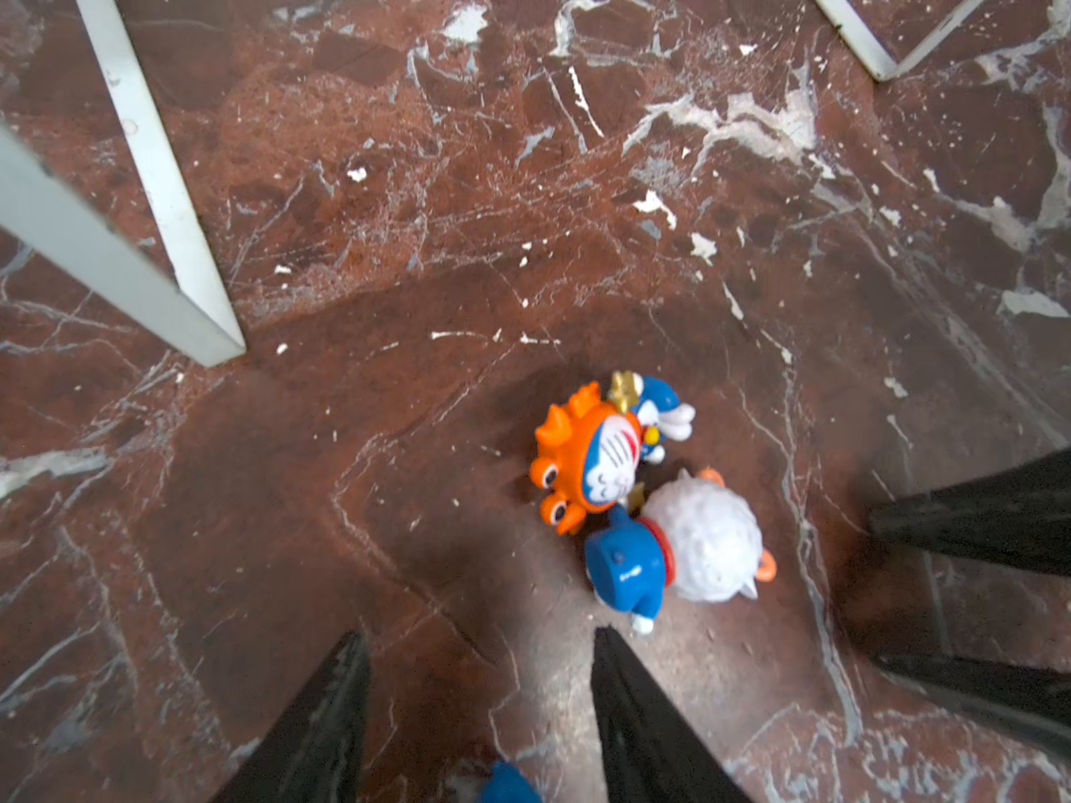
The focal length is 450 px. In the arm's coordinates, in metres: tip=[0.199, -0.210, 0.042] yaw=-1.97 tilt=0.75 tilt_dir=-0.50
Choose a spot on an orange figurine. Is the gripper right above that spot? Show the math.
Orange figurine: pixel (588, 458)
Where the gripper would land: (464, 627)
Offset right in the picture ≈ 0.030 m
Offset up in the picture ≈ 0.041 m
Picture right, in the arm's axes = (cos(yaw), sin(yaw)) = (cos(-1.97), sin(-1.97)) = (-0.389, -0.921)
Picture up, in the arm's axes = (-sin(yaw), cos(yaw)) = (0.921, -0.389)
Move = offset right · picture right + offset up · picture up = 0.030 · (-0.389, -0.921) + 0.041 · (0.921, -0.389) = (0.026, -0.044) m
Goal = tip + move = (0.199, -0.210) + (0.026, -0.044) = (0.225, -0.254) m
Length of the move = √(0.026² + (-0.044)²) = 0.051 m
Lined up (within 0.02 m)? 0.051 ≥ 0.02, so no
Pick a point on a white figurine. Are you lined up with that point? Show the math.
White figurine: pixel (703, 542)
Where the gripper would land: (464, 627)
Offset right in the picture ≈ 0.058 m
Offset up in the picture ≈ 0.021 m
Picture right, in the arm's axes = (cos(yaw), sin(yaw)) = (cos(-1.97), sin(-1.97)) = (-0.389, -0.921)
Picture up, in the arm's axes = (-sin(yaw), cos(yaw)) = (0.921, -0.389)
Move = offset right · picture right + offset up · picture up = 0.058 · (-0.389, -0.921) + 0.021 · (0.921, -0.389) = (-0.003, -0.062) m
Goal = tip + move = (0.199, -0.210) + (-0.003, -0.062) = (0.196, -0.272) m
Length of the move = √((-0.003)² + (-0.062)²) = 0.062 m
Lined up (within 0.02 m)? 0.062 ≥ 0.02, so no
